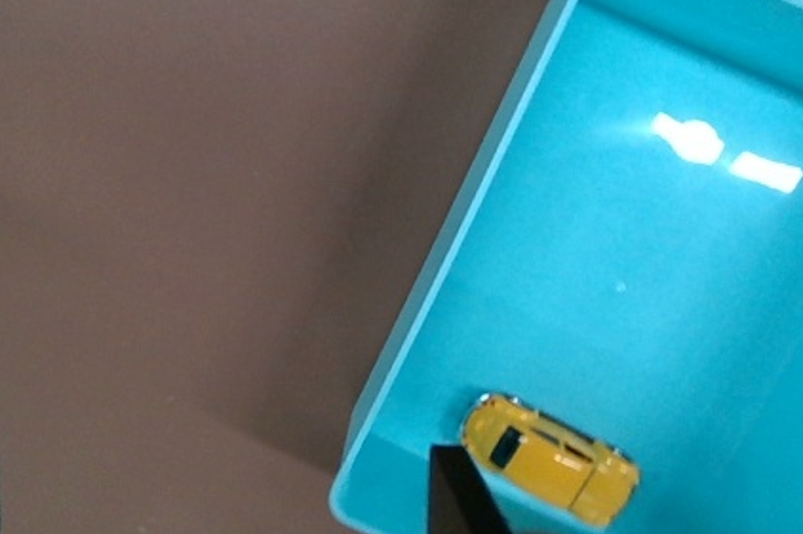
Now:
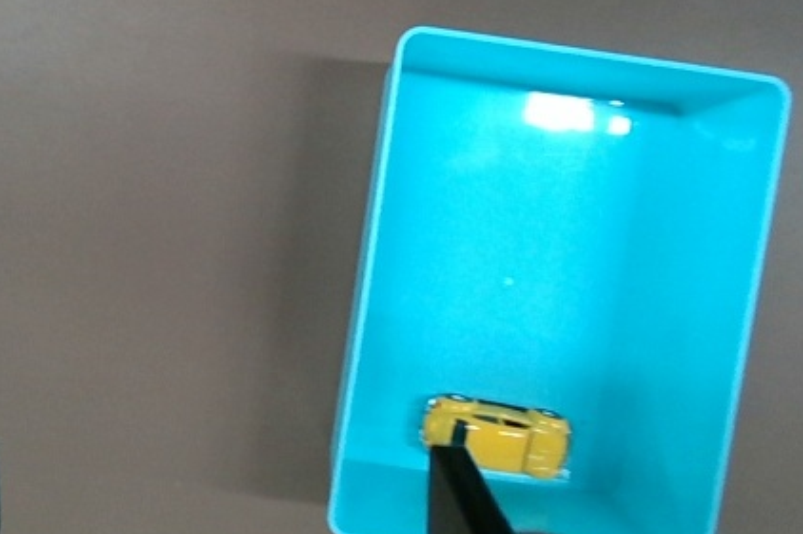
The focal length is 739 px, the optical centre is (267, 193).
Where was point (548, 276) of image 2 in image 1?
[671, 295]
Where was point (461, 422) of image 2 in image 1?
[513, 431]
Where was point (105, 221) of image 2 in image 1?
[172, 83]
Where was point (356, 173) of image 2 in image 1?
[479, 108]
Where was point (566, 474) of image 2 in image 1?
[617, 526]
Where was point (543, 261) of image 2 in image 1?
[670, 275]
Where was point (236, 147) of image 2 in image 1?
[347, 38]
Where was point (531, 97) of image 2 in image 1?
[722, 75]
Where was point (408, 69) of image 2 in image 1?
out of view
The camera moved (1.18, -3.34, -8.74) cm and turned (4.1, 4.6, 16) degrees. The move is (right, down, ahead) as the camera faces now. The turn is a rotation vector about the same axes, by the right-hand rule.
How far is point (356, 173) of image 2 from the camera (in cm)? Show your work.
In image 1: (479, 108)
Lens distortion: small
Corrected for the turn = (479, 108) rotated by (-4.1, -4.6, -16) degrees = (392, 116)
Disparity in y = 116 − 173 = -57 px
Pixels from centre = 116 − 193 = -77 px
Depth = (focal length × move down − pixels from centre × move ahead) / disparity = (739 × (-3.34) − (-77) × (-8.74)) / (-57) = (-2468.26 − 672.98) / (-57) = -3141.24 / (-57) = 55.1 cm
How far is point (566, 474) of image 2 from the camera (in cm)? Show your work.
In image 1: (617, 526)
Lens distortion: small
Corrected for the turn = (617, 526) rotated by (-4.1, -4.6, -16) degrees = (640, 475)
Disparity in x = 640 − 566 = 74 px
Pixels from centre = 640 − 267 = 373 px
Depth = (focal length × move right − pixels from centre × move ahead) / disparity = (739 × 1.18 − 373 × (-8.74)) / 74 = (872.02 − (-3260.02)) / 74 = 4132.04 / 74 = 55.8 cm
